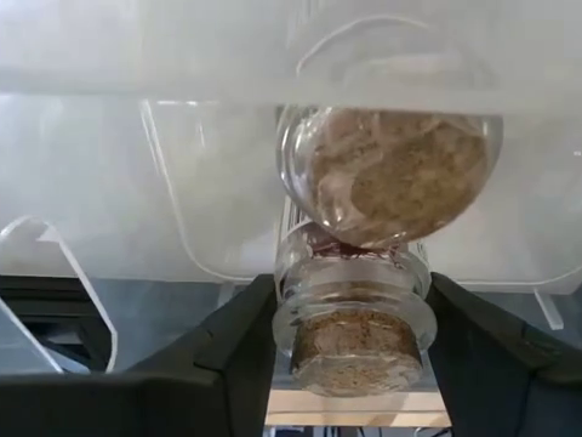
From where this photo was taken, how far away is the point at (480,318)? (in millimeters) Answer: 74 mm.
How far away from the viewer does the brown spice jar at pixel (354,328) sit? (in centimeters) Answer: 8.2 cm.
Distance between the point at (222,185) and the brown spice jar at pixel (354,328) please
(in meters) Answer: 0.083 m.
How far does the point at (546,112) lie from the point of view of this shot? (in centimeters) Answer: 12.2 cm.
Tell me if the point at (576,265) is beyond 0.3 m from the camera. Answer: No.
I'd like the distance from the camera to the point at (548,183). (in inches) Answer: 5.6 in.
